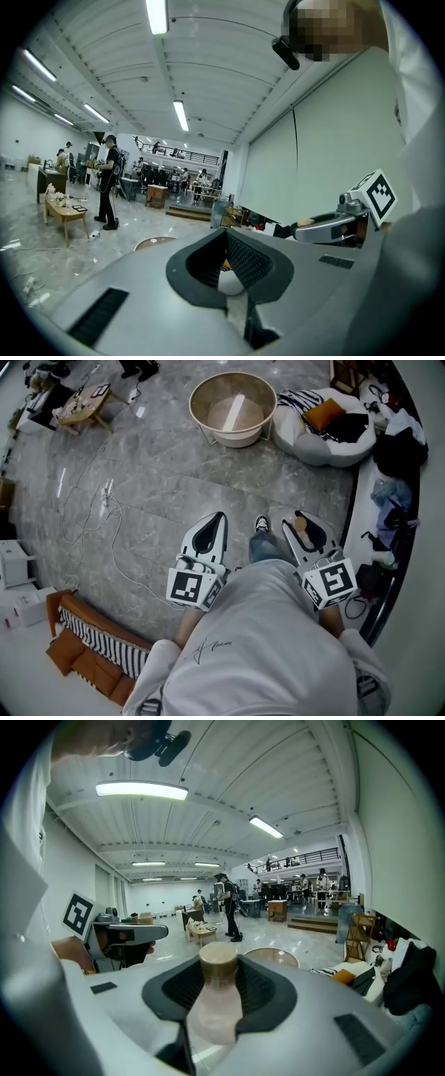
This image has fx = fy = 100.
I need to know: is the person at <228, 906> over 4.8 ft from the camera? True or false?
True.
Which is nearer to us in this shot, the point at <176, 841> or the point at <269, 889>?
point at <176, 841>
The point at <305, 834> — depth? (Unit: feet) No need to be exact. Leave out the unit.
8
